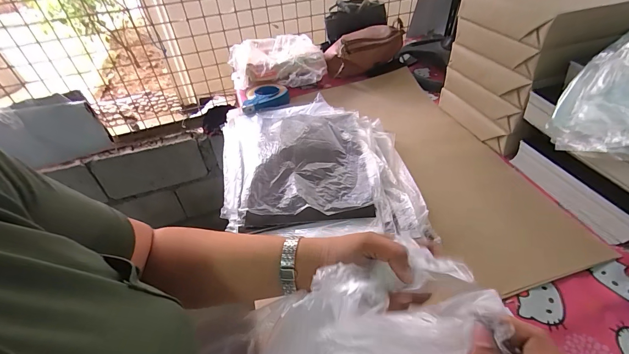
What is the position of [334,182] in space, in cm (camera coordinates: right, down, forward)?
(4.2, 1.2, 65.4)

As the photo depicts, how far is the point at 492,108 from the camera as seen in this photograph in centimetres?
73.3

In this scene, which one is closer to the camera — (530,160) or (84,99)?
(530,160)

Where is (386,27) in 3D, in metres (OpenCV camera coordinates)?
(0.247, -0.515, 1.065)

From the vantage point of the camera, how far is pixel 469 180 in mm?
690

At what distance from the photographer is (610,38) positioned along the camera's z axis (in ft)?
1.961

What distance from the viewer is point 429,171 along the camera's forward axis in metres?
0.732

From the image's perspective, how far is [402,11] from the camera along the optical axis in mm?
1284

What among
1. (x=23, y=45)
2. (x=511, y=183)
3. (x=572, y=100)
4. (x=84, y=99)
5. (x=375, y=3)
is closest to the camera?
(x=572, y=100)

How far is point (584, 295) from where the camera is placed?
48.6 centimetres

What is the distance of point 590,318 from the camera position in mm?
461

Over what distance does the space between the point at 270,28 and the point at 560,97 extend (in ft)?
3.058

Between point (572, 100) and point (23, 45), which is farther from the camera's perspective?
point (23, 45)

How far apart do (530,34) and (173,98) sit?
44.07 inches

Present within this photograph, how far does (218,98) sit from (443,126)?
845mm

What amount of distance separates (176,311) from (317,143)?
0.505 metres

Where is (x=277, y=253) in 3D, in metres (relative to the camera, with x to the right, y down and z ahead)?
(-0.040, 0.082, 0.331)

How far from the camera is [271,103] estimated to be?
897mm

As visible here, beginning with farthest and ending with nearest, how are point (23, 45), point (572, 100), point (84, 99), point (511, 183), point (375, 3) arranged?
point (375, 3)
point (84, 99)
point (23, 45)
point (511, 183)
point (572, 100)

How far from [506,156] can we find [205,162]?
108.3 centimetres

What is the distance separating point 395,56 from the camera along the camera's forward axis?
106.8cm

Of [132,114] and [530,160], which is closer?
[530,160]

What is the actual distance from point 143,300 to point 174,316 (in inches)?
1.26
